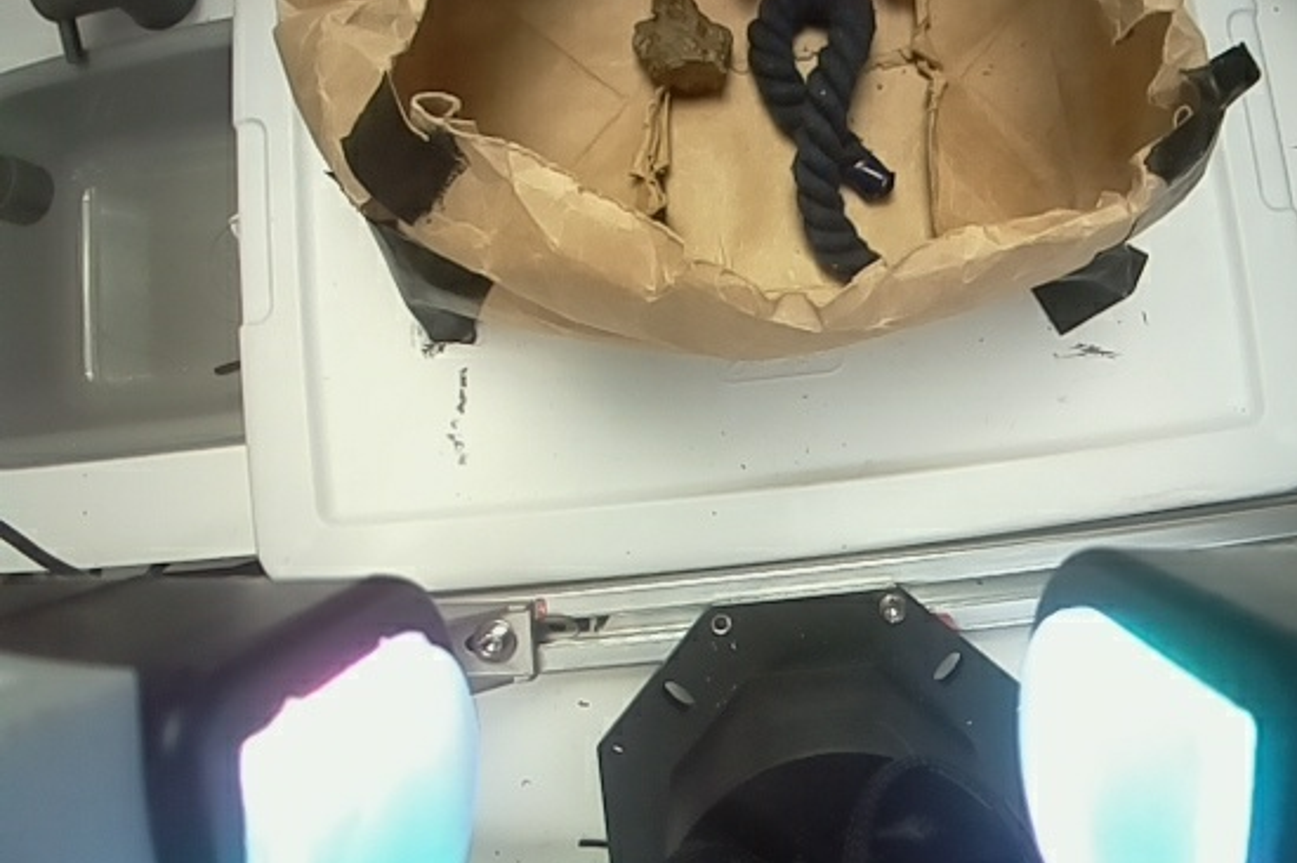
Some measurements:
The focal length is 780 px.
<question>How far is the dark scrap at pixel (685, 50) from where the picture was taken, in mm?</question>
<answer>About 269 mm.</answer>
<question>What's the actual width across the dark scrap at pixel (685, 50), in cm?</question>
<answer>About 3.4 cm.</answer>
